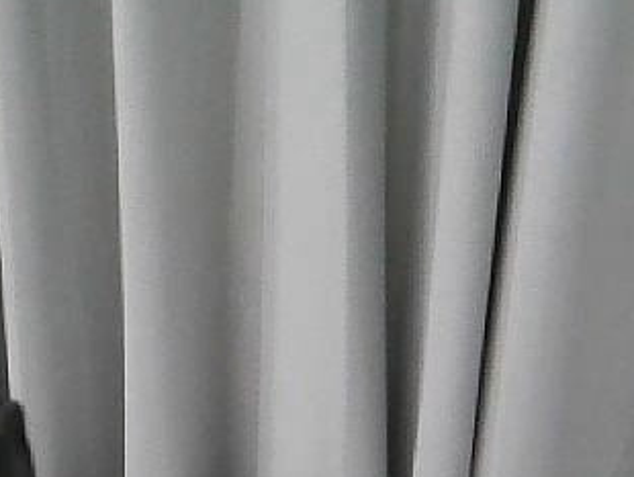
**Question:** Say the depth of the spot at pixel 232,236. Give it in cm.
**Answer:** 69.7 centimeters from the camera.

**Question:** dist the spot at pixel 232,236 to the spot at pixel 555,318? Give it in cm.
**Answer:** 22.4 centimeters

**Question:** camera to the spot at pixel 142,224 distance pls
Give it in cm.
**Answer:** Around 66.5 centimeters.

**Question:** Give me the depth of the spot at pixel 596,146. Give it in cm.
**Answer:** Estimated at 60.5 centimeters.

**Question:** What's the distance from my viewpoint to the spot at pixel 555,318? Give it in cm.
**Answer:** About 63.0 centimeters.

**Question:** distance camera the spot at pixel 309,148
Give it in cm.
**Answer:** Somewhere near 63.7 centimeters.

**Question:** Compute the norm of the vector from the spot at pixel 596,146 to the spot at pixel 142,224. Give it in cm.
**Answer:** Best guess: 29.4 centimeters.

**Question:** Say whether the spot at pixel 414,398 is located less than 100 centimeters from the camera that shot this.
**Answer:** yes

